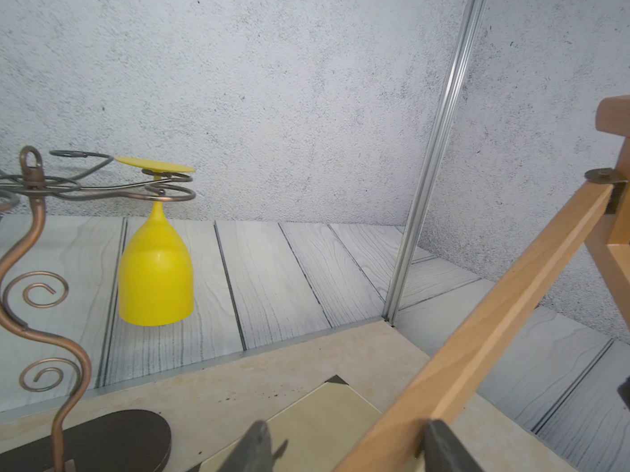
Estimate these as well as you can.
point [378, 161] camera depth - 68.5 cm
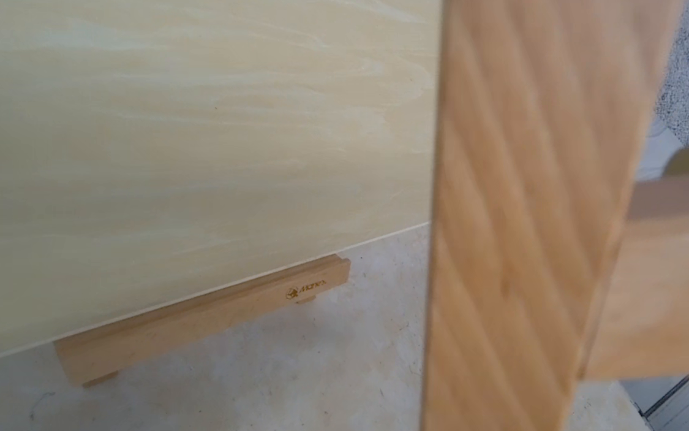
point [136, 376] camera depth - 27.7 cm
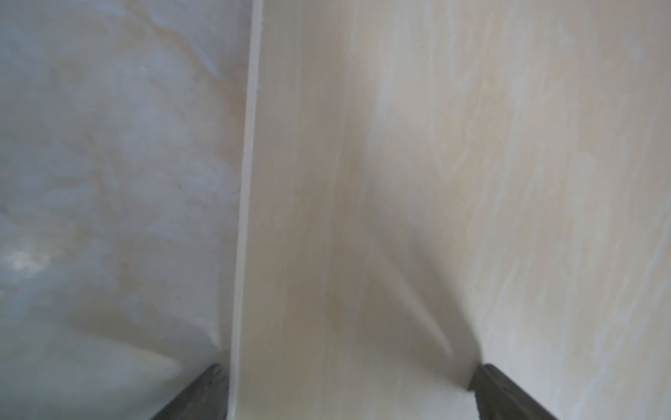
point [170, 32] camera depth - 7.7 cm
